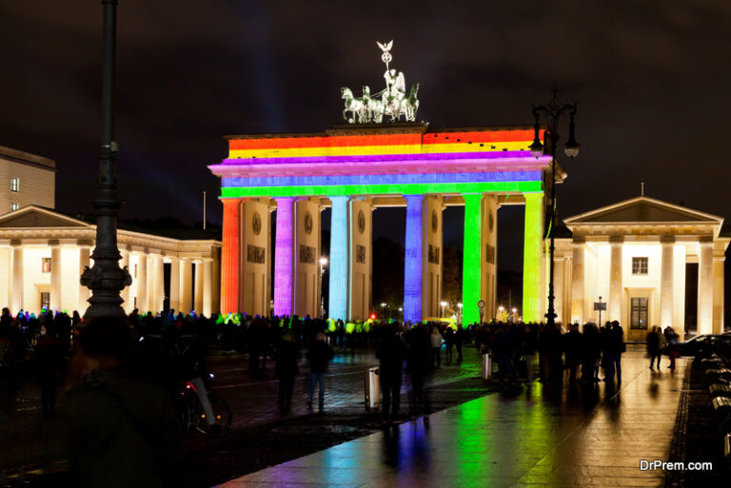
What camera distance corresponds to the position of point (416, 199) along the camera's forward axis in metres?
71.6

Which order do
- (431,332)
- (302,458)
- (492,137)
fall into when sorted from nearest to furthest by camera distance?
(302,458), (431,332), (492,137)

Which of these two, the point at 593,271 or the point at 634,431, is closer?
the point at 634,431

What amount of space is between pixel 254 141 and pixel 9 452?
61485 mm

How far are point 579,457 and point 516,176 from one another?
5684 centimetres

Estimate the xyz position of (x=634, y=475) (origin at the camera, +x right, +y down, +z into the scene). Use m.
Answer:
(3.13, 2.69, 11.83)

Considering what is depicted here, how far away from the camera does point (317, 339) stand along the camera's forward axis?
21.2 meters

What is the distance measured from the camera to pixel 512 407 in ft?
68.4

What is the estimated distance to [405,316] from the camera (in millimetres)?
70688

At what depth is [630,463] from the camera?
41.9ft

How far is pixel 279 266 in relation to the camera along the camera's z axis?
245ft

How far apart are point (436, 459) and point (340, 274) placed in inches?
2368

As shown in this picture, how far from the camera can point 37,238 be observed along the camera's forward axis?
76938 millimetres

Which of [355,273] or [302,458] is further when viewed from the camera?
[355,273]

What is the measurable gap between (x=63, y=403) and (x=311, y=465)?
26.3 feet

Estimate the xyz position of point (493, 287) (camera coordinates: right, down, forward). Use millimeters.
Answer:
(9519, 3256, 75500)

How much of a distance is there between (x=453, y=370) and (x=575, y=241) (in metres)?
32.6

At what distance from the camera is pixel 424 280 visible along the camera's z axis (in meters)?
71.9

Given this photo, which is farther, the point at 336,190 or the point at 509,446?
the point at 336,190

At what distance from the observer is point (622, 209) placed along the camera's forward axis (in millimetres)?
65938

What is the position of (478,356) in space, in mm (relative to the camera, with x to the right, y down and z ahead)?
(5315, 5292, 47844)

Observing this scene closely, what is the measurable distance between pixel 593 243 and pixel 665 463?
55609mm

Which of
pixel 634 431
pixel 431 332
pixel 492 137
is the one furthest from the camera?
pixel 492 137
